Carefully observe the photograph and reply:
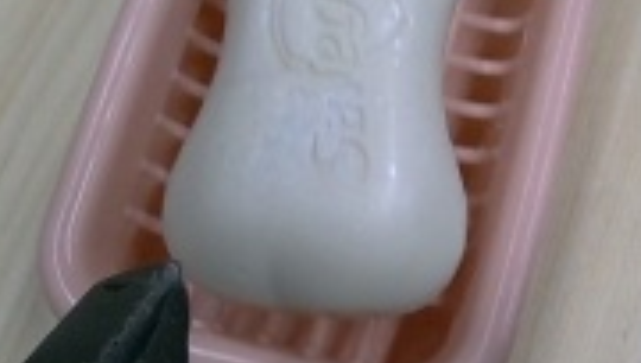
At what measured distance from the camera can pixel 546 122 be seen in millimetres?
137

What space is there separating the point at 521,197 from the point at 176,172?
2.31 inches

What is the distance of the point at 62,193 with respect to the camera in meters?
0.141

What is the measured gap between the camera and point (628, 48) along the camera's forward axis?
6.88 inches

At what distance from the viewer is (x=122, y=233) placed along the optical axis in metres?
0.148

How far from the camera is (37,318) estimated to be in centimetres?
16.5

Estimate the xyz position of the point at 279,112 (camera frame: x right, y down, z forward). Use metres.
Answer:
(-0.006, -0.011, 0.124)

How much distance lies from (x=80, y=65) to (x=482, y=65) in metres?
0.092

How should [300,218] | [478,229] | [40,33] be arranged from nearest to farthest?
1. [300,218]
2. [478,229]
3. [40,33]

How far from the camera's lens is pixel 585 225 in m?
0.162

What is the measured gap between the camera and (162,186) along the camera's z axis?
15.7 centimetres

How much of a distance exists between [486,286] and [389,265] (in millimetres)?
19

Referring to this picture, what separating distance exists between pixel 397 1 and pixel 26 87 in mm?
96

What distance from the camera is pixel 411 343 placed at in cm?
13.9

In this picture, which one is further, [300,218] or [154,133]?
[154,133]

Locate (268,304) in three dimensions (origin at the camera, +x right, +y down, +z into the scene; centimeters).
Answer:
(-0.8, 2.0, 12.6)

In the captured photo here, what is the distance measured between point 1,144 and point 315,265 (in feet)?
0.309

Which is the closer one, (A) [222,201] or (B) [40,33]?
(A) [222,201]

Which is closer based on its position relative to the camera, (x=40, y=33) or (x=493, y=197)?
(x=493, y=197)

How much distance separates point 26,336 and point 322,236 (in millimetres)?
80

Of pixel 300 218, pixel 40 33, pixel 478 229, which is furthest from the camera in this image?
pixel 40 33

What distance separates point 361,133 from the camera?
0.122 metres

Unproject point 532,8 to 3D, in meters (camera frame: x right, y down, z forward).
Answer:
(0.042, -0.034, 0.155)
